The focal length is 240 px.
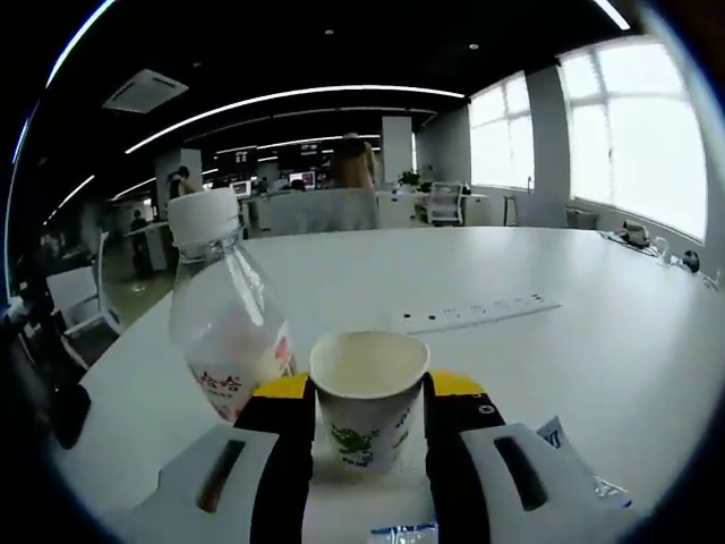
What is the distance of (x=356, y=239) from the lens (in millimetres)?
720

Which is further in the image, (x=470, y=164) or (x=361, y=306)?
(x=470, y=164)

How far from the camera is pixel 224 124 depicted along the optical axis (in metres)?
3.584

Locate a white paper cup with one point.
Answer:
(368, 394)

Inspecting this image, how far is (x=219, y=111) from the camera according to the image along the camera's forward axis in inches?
112.69

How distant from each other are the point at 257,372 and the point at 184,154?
5232 millimetres

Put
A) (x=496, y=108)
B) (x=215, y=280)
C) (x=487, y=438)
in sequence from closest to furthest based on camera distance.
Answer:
(x=487, y=438) → (x=215, y=280) → (x=496, y=108)

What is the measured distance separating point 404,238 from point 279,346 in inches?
25.21

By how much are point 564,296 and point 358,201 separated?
793mm

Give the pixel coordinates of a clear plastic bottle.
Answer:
(224, 323)

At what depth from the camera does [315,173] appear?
3.007m

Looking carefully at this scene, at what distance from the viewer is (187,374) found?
193 mm

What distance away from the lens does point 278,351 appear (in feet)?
0.314

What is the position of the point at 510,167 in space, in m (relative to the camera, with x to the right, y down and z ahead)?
(2.105, -1.527, 2.900)

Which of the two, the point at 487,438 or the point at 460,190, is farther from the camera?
the point at 460,190

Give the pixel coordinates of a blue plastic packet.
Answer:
[572, 453]

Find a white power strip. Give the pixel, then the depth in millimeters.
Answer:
(482, 311), 309 millimeters

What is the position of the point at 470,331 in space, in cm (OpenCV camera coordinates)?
(12.4, 7.6, 26.8)

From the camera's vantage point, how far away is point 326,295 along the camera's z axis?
38.0 centimetres

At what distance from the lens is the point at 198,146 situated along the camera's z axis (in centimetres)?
368.8

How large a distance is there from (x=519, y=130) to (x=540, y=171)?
31.03 inches
